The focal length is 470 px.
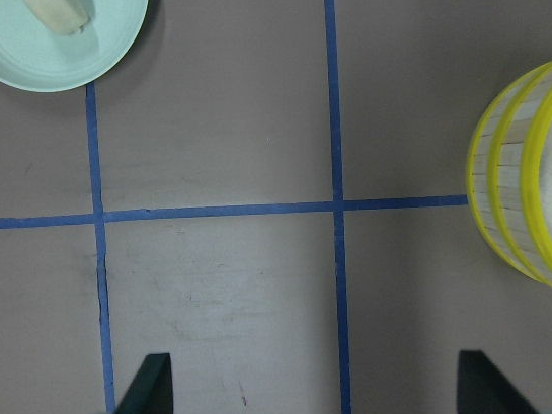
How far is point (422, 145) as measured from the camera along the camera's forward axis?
18.07 inches

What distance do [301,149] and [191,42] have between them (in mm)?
152

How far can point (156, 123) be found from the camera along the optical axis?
0.47m

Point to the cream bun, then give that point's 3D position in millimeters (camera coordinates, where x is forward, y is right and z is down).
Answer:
(53, 2), at (415, -200, -184)

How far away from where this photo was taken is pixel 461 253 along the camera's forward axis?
0.47 m

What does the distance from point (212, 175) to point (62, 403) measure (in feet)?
0.93

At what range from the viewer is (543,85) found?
35.9 centimetres

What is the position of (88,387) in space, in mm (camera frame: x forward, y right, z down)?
(490, -194, 186)

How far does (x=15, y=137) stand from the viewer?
1.553 feet

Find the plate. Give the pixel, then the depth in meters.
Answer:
(9, 52), 0.461 meters

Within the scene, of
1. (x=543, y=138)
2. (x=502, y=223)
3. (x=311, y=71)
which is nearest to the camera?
(x=543, y=138)

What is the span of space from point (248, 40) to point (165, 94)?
98 mm

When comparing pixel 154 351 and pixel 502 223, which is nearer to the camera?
pixel 502 223

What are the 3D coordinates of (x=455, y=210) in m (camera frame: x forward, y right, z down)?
(0.462, 0.177, 0.003)

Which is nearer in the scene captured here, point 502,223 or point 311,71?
point 502,223

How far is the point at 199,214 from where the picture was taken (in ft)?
1.55

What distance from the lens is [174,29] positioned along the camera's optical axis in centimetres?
45.9

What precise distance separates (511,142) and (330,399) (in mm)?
301

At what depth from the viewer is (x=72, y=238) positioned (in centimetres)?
47.9
